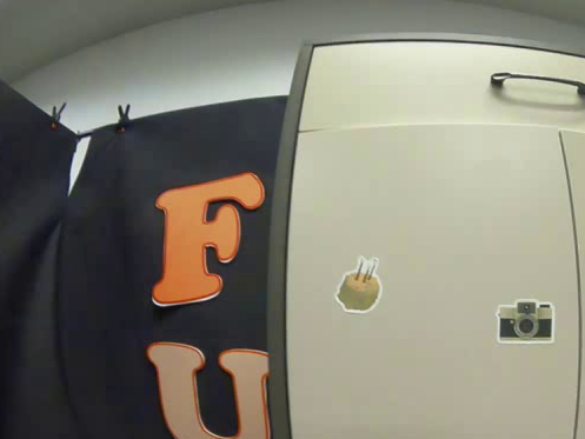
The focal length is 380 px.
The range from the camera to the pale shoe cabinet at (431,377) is 10 inches.
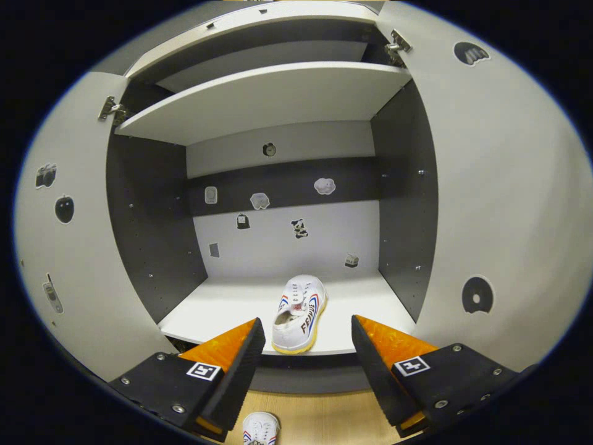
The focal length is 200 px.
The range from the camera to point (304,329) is 10 inches.
